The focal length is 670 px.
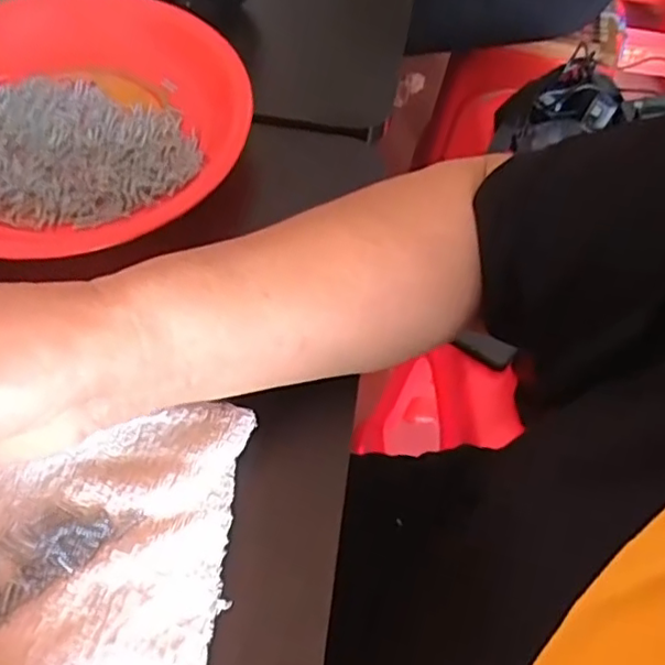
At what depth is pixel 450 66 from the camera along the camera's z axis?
1165 mm

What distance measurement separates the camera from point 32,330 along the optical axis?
0.203 meters

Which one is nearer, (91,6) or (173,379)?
(173,379)

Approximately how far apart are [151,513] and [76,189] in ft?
0.716

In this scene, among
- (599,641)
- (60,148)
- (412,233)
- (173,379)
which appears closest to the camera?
(599,641)

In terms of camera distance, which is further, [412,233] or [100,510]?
[412,233]

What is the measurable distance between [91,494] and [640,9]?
219.3 cm

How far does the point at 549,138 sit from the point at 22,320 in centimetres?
78.3

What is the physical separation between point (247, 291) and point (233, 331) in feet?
0.055

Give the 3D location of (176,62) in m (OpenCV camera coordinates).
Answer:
(-0.104, -0.179, 0.455)

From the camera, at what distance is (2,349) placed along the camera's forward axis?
0.196 meters

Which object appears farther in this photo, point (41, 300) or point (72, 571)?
point (72, 571)

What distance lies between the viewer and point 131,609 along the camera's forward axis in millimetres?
249

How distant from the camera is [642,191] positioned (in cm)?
28.2

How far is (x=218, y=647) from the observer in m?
0.260

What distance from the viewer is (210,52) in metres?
0.452

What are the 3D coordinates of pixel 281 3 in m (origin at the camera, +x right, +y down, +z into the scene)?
(-0.050, -0.318, 0.673)

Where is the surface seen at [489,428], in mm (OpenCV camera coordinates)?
(154, 95, 654)

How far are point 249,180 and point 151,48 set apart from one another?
0.105 metres

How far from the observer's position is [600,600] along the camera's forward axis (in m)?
0.209

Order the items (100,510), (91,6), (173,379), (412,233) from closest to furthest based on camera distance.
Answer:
(173,379) → (100,510) → (412,233) → (91,6)

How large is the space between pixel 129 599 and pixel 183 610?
0.021 meters

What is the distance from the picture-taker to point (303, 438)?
0.324m
